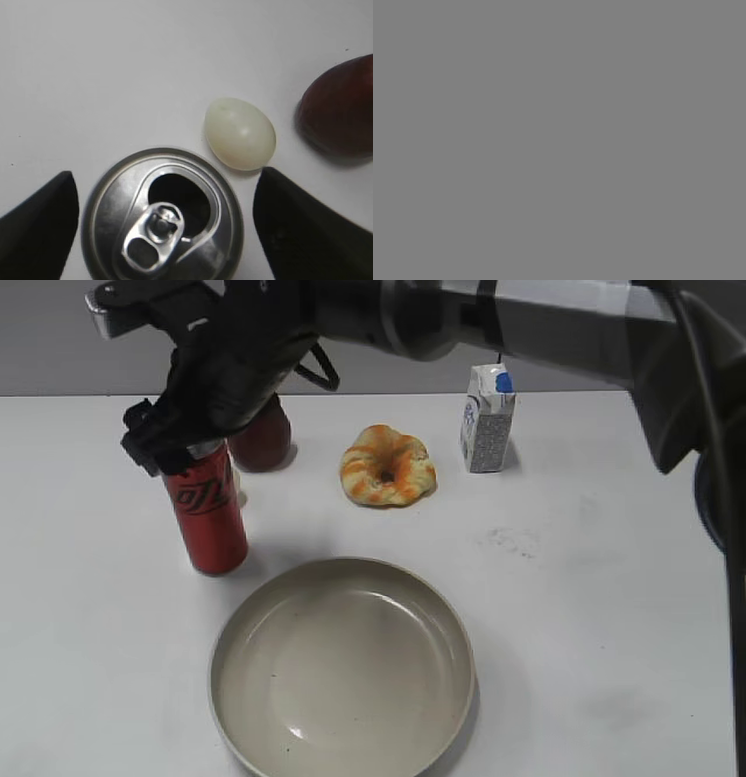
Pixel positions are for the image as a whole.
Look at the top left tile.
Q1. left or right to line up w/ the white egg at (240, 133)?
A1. Right

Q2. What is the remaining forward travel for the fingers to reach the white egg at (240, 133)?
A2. 9 cm

